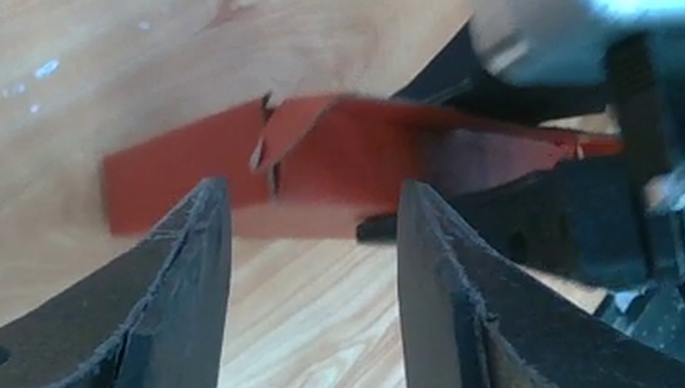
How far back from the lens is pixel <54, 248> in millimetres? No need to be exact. 244
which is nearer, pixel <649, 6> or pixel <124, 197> pixel <649, 6>
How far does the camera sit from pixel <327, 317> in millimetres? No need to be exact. 303
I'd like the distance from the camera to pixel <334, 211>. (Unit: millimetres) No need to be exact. 199
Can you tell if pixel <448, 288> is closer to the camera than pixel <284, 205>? yep
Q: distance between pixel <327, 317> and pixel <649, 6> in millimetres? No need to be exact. 226
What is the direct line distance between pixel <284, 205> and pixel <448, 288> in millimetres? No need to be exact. 97
